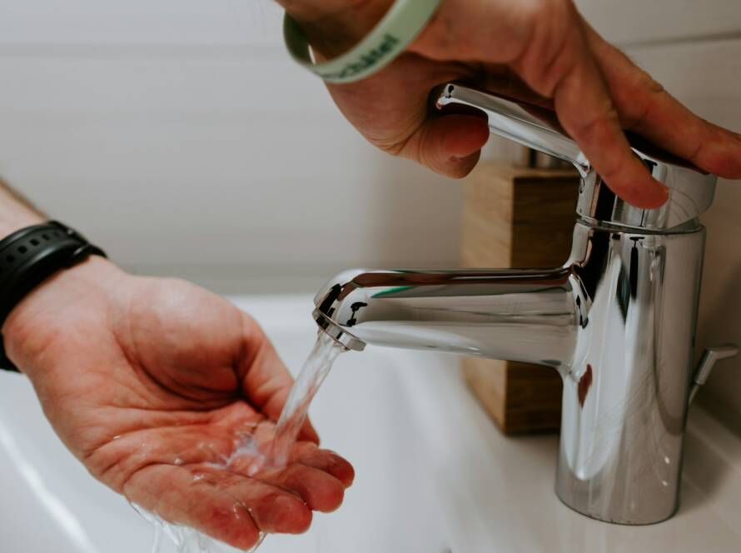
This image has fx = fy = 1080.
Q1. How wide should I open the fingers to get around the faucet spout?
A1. 3 centimetres.

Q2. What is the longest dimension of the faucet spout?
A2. 10 centimetres.

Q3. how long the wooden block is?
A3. 13 centimetres.

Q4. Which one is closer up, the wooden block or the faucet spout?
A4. The faucet spout.

